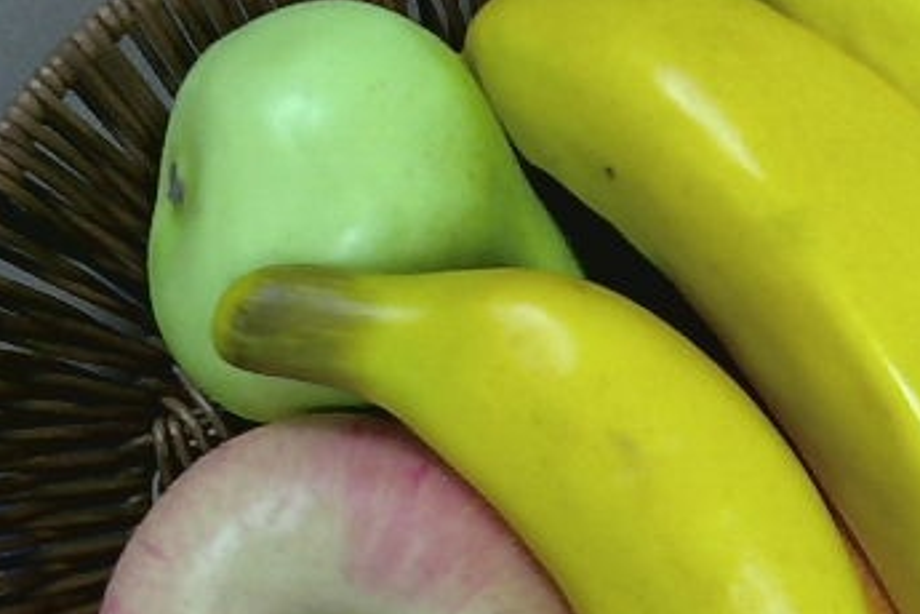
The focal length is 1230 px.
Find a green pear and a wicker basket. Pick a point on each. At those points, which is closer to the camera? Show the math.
Green pear: at (337, 137), depth: about 19.8 cm
Wicker basket: at (52, 417), depth: about 24.5 cm
Compare the depths: 19.8 < 24.5
Answer: green pear
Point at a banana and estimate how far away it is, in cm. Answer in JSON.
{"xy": [900, 324], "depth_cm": 17.1}
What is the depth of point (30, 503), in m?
0.239
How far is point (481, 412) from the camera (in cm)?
17.6
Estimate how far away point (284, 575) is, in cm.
18.6
